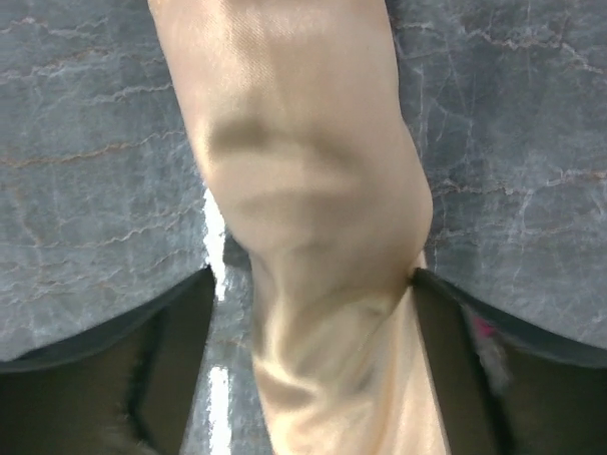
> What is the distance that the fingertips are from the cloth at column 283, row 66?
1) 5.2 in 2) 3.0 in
2
